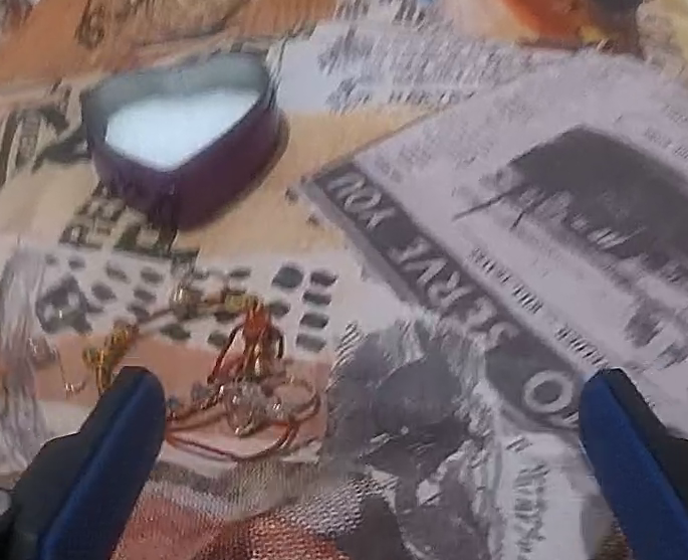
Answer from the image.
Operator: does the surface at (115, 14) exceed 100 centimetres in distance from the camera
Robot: No
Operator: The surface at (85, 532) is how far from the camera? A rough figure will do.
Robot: 8 centimetres.
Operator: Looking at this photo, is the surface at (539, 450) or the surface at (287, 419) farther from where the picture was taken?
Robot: I think the surface at (287, 419).
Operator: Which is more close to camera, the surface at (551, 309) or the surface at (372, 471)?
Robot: The surface at (372, 471) sits closer.
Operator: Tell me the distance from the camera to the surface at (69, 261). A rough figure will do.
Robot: 25 centimetres.
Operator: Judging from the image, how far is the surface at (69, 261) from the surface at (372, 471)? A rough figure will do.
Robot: About 17 centimetres apart.
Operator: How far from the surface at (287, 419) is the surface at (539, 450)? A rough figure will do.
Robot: About 8 centimetres apart.
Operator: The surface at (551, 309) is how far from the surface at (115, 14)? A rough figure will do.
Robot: About 57 centimetres apart.
